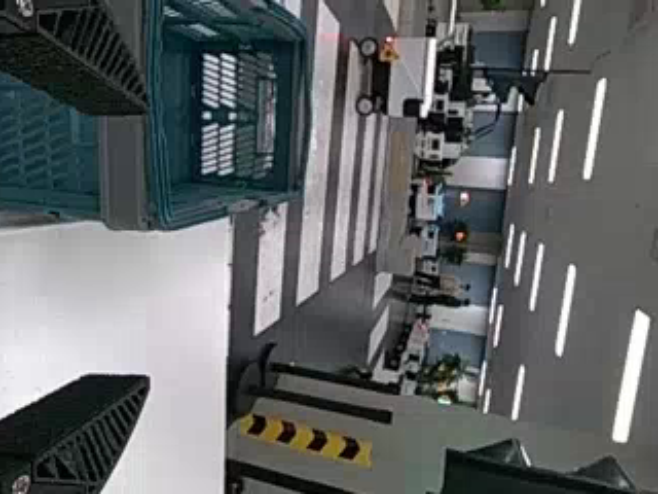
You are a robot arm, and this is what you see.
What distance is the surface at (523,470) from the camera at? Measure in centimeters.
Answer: 163.7
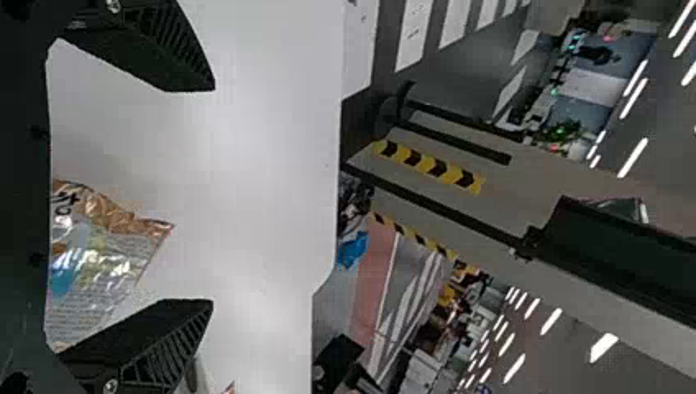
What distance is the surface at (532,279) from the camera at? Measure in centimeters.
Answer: 237.5
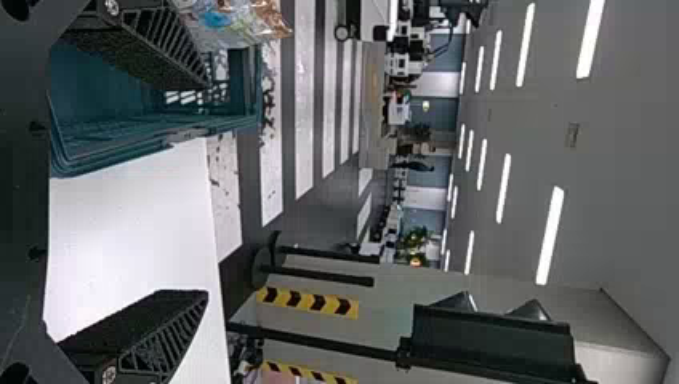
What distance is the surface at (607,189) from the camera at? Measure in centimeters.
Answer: 287.6
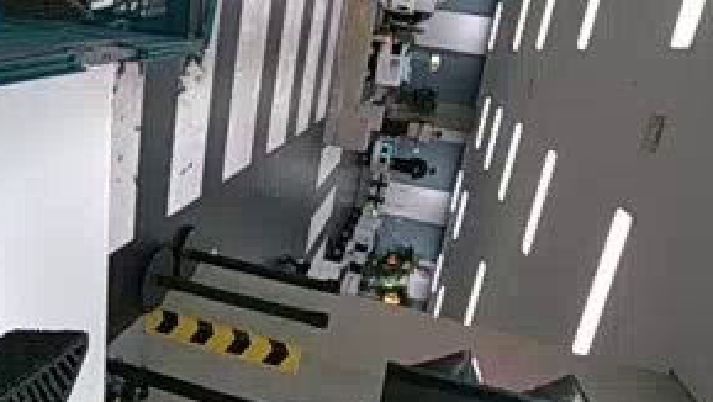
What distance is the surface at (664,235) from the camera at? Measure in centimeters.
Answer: 348.7
